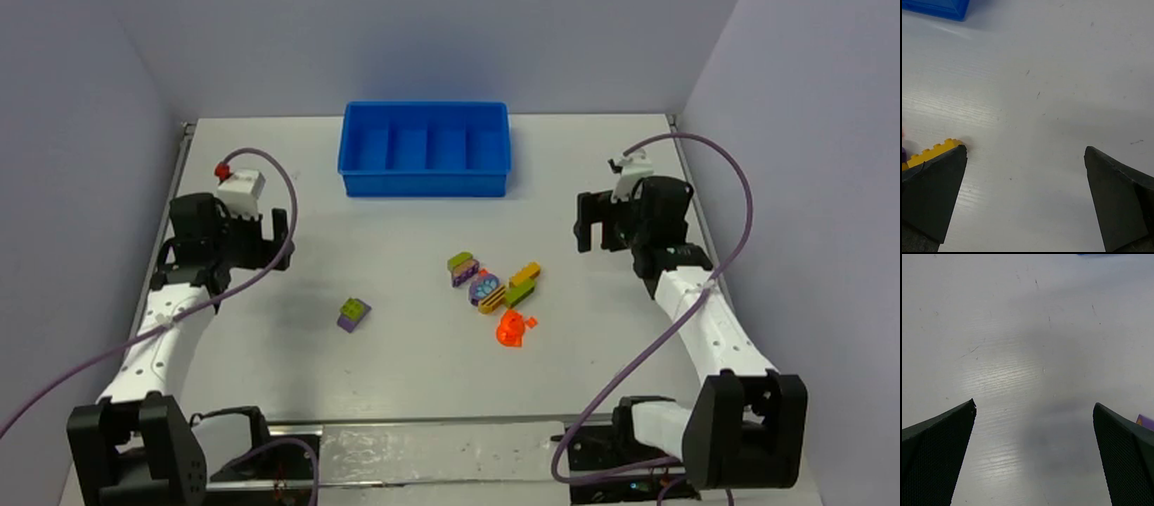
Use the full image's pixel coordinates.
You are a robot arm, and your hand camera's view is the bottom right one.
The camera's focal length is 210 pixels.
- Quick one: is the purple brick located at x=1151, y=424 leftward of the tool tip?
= no
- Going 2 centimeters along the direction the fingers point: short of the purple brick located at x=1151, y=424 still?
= yes
